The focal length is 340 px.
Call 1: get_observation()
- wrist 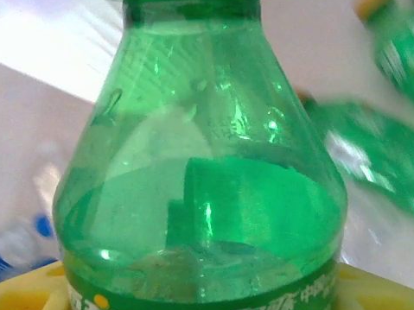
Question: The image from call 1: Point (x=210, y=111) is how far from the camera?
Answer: 6.1 centimetres.

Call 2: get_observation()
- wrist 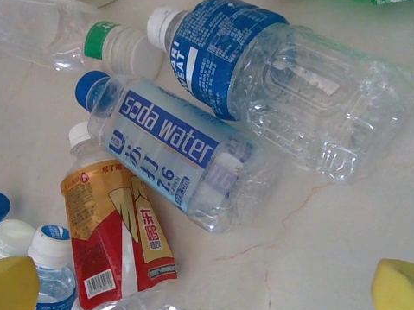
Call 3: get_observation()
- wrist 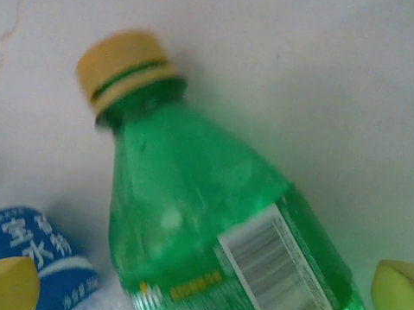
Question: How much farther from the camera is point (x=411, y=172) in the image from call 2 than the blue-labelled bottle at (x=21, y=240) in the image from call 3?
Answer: 6.1 centimetres.

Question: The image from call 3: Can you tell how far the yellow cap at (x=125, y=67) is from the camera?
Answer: 10.0 centimetres.

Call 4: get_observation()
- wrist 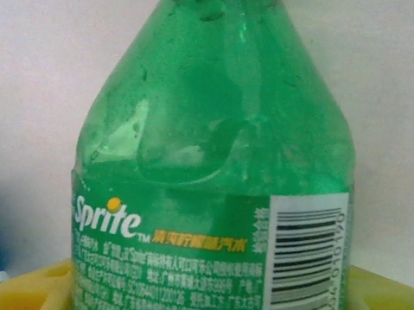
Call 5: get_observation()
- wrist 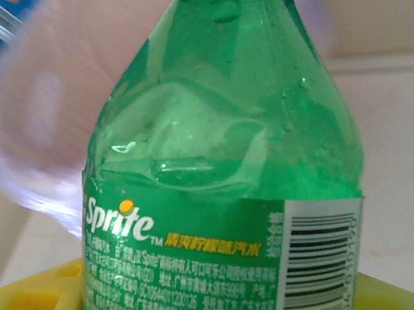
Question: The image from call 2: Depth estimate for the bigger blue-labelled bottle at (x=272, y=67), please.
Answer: 16.5 centimetres.

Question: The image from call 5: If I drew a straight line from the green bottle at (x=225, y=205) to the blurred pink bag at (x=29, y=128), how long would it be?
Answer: 29.8 centimetres.

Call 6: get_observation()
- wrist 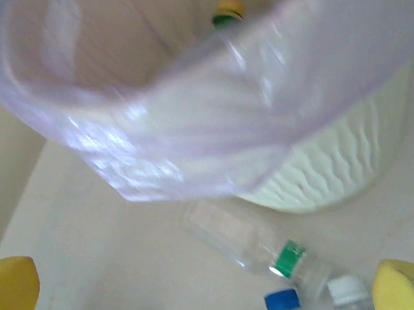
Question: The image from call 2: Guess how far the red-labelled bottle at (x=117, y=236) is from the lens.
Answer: 20.8 centimetres.

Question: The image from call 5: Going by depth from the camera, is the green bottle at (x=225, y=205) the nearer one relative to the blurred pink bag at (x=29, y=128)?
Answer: Yes.

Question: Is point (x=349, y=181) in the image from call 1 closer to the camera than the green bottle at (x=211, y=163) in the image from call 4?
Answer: No.

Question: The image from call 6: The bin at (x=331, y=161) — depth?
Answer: 23.8 centimetres.

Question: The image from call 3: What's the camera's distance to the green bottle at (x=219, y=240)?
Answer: 7.5 centimetres.

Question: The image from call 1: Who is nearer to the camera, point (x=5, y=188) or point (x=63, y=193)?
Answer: Point (x=63, y=193).

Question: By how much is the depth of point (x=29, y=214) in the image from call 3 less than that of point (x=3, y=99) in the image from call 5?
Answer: 15.5 centimetres.

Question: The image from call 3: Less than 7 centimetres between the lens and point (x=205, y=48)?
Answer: No.

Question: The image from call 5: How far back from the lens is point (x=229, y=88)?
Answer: 6.2 centimetres.

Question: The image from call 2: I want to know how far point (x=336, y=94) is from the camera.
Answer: 15.2 centimetres.

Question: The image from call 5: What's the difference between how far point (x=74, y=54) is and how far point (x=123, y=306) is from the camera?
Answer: 29.7 centimetres.

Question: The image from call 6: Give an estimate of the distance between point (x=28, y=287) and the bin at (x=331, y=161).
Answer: 20.2 centimetres.

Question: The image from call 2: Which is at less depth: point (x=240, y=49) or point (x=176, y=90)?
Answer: Point (x=240, y=49).

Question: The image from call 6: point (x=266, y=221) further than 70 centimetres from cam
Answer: No.

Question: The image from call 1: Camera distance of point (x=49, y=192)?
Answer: 46.8 centimetres.

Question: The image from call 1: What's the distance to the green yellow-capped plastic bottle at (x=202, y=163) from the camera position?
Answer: 5.8 centimetres.

